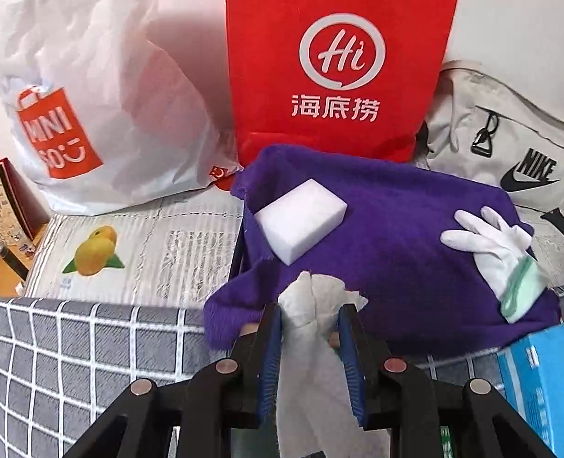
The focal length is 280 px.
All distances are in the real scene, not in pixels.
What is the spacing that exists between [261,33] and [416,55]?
0.515 feet

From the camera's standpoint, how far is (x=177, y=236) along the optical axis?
0.935ft

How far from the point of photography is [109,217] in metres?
0.299

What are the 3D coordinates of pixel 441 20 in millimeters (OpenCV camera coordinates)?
(153, -215, 193)

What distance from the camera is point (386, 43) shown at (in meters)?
0.223

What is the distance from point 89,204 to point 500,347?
0.470m

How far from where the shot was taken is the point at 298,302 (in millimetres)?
119

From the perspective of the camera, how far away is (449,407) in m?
0.056

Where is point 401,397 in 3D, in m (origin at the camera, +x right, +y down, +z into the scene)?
(0.030, 0.044, 0.059)

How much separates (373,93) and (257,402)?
298 mm

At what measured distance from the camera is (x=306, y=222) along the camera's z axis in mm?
254

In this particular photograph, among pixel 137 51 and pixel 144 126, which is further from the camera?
pixel 144 126

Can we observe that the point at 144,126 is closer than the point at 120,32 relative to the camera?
No

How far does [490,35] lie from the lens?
11.22 inches

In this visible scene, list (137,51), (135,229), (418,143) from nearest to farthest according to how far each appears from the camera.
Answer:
(137,51), (135,229), (418,143)

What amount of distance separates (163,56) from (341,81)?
18.0 centimetres

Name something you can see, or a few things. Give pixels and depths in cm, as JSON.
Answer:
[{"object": "white sponge block", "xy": [300, 219], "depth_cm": 25.5}, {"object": "crumpled white cloth", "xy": [314, 362], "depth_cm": 11.0}, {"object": "white Miniso bag", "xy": [83, 104], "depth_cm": 17.1}, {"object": "white glove", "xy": [499, 252], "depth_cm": 23.6}, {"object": "red paper bag", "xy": [337, 53], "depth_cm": 23.7}, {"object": "grey checked sheet", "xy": [83, 348], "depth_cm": 18.9}]

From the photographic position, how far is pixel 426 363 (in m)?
0.200
